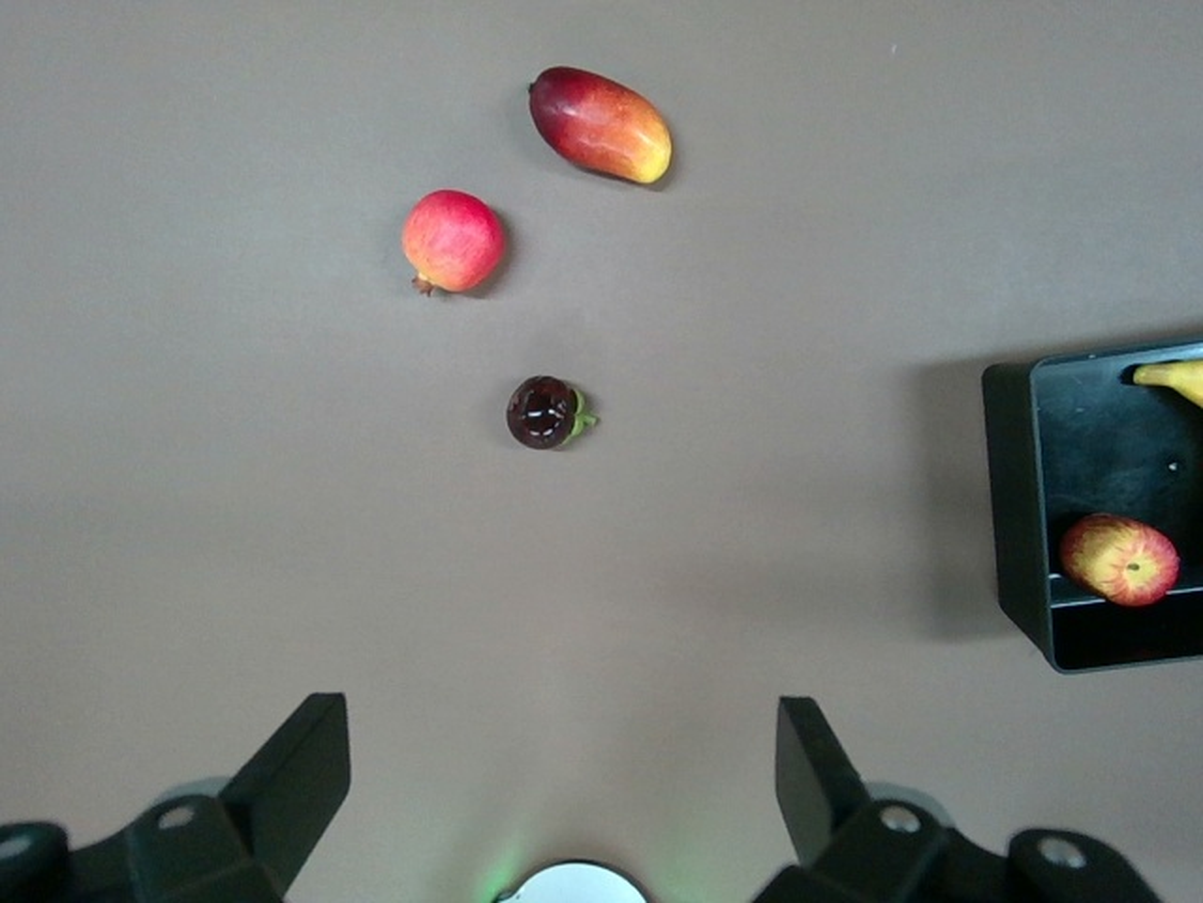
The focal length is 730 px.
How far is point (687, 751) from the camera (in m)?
0.687
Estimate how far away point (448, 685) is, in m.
0.693
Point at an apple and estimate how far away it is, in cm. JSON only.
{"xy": [1121, 559], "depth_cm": 53.3}
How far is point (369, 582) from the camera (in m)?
0.682
